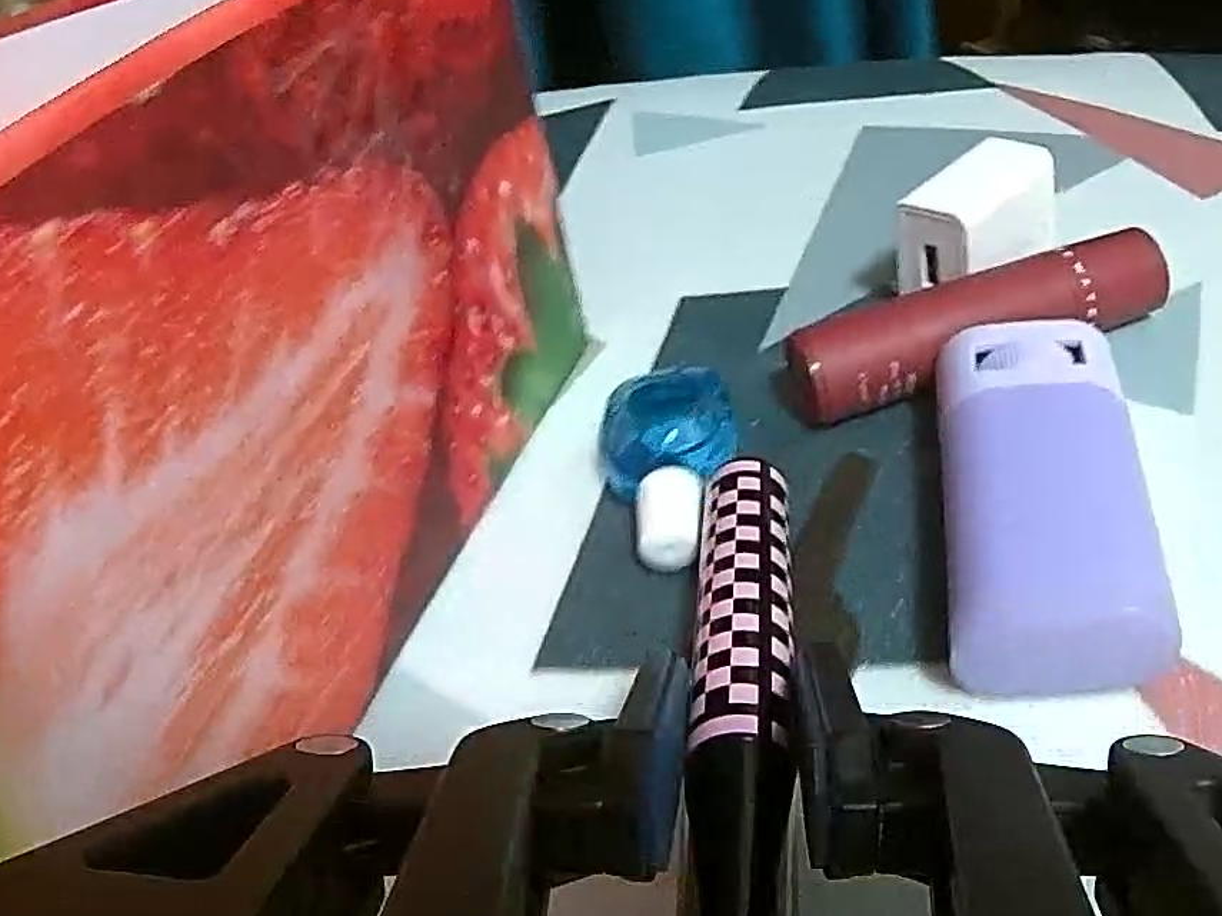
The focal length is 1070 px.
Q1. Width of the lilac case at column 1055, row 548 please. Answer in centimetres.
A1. My estimate is 4.0 cm.

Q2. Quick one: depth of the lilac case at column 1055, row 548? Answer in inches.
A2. About 7.2 in from the camera.

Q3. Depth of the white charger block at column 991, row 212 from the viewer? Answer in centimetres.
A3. Somewhere near 26.8 cm.

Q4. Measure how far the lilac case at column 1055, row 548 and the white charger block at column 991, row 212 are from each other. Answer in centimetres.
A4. ~11.4 cm

